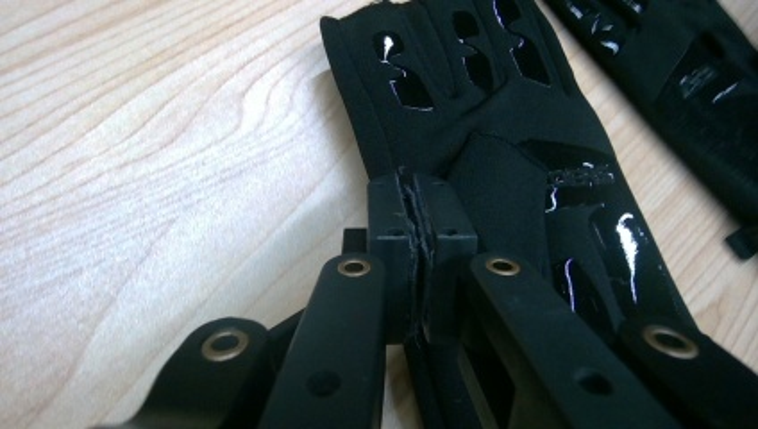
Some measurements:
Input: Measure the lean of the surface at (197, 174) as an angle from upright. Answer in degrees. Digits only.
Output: 90
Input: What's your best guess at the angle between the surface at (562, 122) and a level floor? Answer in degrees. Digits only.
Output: 1
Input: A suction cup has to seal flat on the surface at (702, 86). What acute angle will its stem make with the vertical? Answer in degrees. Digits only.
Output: 15
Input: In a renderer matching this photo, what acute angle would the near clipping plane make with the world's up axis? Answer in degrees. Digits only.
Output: 67
